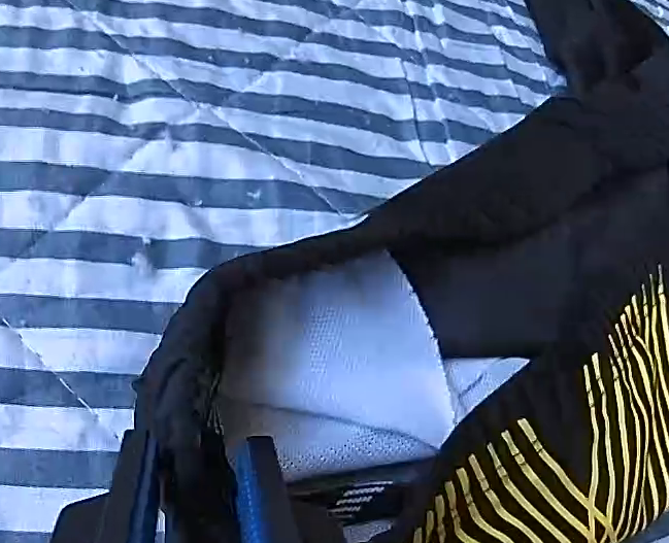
Let me know whether pixel (644,160) is farther from the camera than 5 inches. Answer in JSON.
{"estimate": true}
Estimate the camera's range to pixel (531,134). Report lengths in inches. Answer in JSON.
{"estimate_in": 10}
Length of the straight line joining pixel (531,134) and pixel (181,433) (inches)? Answer in JSON.
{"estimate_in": 7}
Work out how far pixel (644,160) is from pixel (320,157). Report lengths in inches. Answer in JSON.
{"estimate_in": 6}
Pixel (18,528) and pixel (270,117): which of them is farther from the lens? Answer in JSON.
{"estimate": "pixel (270,117)"}
Report the point-to-point distance between pixel (270,261) and pixel (18,528). Report lengths in inches. Answer in JSON.
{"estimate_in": 4}
Of the two, pixel (181,433) and pixel (270,261), which one is farther back? Answer in JSON.
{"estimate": "pixel (270,261)"}
